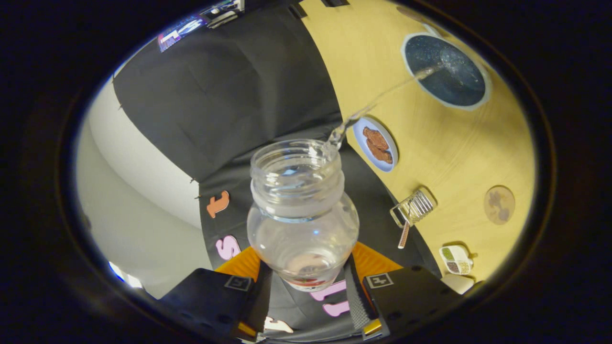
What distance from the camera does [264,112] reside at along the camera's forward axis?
94.8cm

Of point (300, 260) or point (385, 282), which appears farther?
point (300, 260)

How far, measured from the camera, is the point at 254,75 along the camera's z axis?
698 millimetres

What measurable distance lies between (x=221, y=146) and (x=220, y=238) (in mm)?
807

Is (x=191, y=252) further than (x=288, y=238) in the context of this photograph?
Yes

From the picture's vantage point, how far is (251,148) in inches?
46.10

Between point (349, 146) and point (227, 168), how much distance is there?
3.269 ft

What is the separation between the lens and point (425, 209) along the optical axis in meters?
0.282

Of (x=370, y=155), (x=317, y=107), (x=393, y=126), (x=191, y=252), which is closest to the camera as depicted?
(x=393, y=126)

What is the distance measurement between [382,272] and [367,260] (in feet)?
0.062

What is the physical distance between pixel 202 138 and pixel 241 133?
32.5cm

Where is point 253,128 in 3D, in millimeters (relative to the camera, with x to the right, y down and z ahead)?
(-413, -412, 1030)

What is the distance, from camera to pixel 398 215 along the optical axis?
353mm

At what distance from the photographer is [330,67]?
36.2 centimetres

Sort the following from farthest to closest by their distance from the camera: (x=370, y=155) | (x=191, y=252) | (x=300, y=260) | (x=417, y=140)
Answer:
(x=191, y=252), (x=370, y=155), (x=417, y=140), (x=300, y=260)

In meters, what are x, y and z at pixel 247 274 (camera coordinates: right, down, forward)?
(-0.041, 0.072, 0.077)

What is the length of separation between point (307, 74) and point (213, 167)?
116.1 cm

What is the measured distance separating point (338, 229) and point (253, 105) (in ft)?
3.495

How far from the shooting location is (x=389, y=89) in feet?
0.757

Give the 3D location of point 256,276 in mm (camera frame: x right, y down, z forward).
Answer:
(-35, 73, 77)

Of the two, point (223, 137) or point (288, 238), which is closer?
point (288, 238)

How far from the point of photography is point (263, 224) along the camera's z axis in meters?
0.081

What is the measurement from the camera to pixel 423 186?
1.044ft
